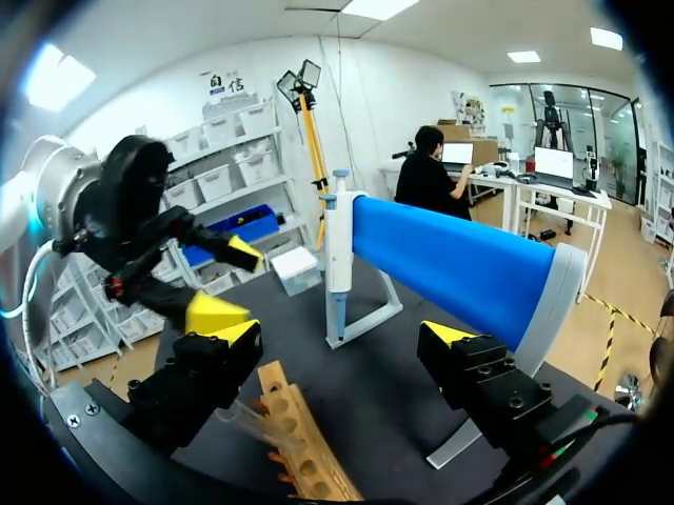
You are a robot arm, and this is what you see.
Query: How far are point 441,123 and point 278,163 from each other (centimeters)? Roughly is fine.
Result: 268
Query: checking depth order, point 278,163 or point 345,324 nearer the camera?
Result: point 345,324
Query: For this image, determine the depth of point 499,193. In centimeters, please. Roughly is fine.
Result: 306
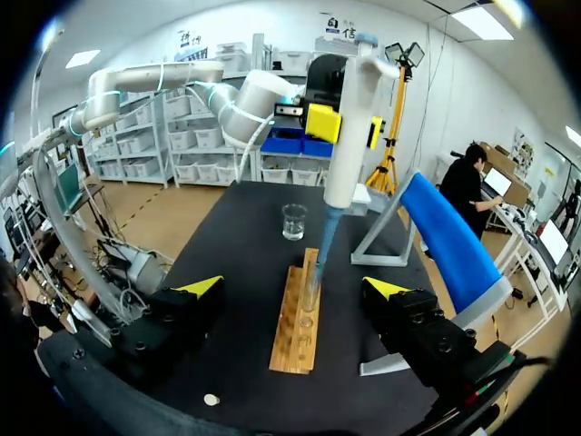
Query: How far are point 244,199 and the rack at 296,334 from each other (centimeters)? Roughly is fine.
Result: 54
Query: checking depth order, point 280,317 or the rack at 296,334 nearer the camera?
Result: rack at 296,334
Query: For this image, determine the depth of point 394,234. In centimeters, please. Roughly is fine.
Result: 56
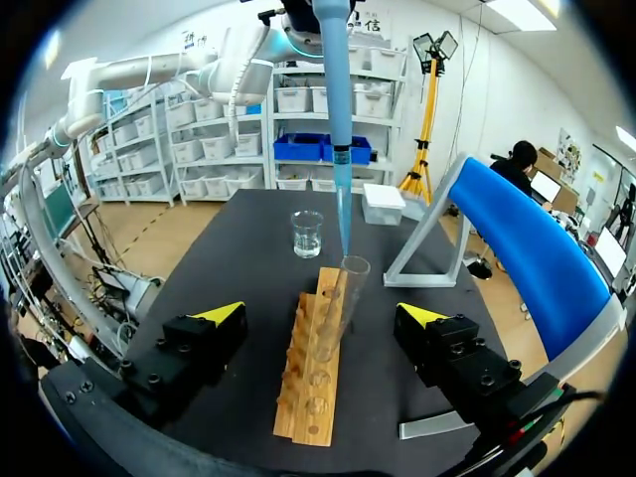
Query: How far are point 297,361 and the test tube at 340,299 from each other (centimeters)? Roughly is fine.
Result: 17
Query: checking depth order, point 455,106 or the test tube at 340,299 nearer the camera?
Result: test tube at 340,299
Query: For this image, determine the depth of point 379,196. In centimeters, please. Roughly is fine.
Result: 56
